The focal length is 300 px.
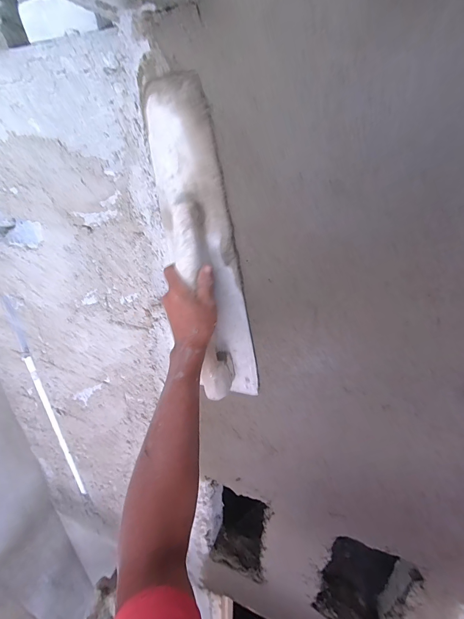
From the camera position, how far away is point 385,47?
0.284m

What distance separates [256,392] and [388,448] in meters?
0.232

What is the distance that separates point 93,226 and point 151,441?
0.421 m

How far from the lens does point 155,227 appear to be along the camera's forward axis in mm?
484

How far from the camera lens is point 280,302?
1.471 feet

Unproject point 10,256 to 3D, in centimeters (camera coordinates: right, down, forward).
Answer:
(-52.4, -12.5, 70.1)

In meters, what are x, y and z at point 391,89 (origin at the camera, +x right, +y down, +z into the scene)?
(0.159, -0.219, 0.295)

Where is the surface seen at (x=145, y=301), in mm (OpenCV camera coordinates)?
(-174, -16, 593)

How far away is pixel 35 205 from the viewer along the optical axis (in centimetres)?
60.4

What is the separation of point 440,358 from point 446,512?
1.047ft

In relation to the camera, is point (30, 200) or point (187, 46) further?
point (30, 200)

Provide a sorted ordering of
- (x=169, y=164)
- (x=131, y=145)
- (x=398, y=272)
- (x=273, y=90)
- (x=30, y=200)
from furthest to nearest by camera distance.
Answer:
(x=30, y=200) > (x=131, y=145) > (x=169, y=164) > (x=398, y=272) > (x=273, y=90)

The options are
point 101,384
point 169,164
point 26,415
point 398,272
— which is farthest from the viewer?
point 26,415

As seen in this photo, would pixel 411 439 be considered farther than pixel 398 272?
Yes

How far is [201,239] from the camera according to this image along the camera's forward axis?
41.8cm

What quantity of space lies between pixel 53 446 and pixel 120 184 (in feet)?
3.484

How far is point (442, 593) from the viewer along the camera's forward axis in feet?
2.001

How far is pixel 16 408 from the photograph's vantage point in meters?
1.090

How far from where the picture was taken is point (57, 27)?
422 mm

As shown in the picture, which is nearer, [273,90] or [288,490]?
[273,90]

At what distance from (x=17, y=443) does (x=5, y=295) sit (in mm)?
686

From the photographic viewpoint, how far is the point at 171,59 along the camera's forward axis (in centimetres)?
35.8

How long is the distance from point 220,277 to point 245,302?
0.055 metres
